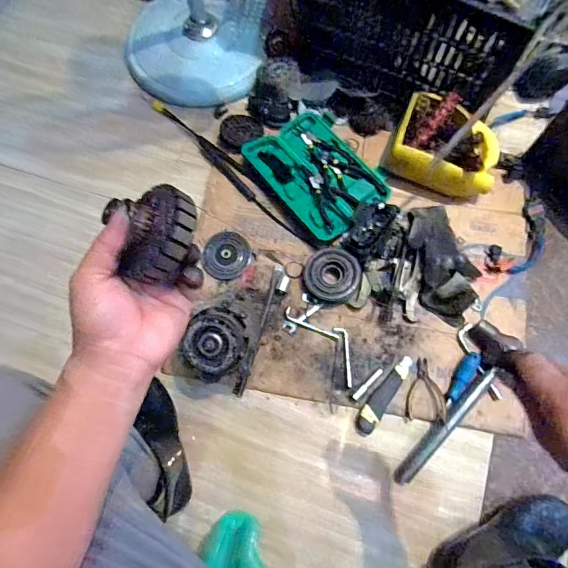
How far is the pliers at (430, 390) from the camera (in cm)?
76.2
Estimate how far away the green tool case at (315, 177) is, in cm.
90.3
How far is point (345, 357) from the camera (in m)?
0.786
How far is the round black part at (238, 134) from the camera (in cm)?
95.6
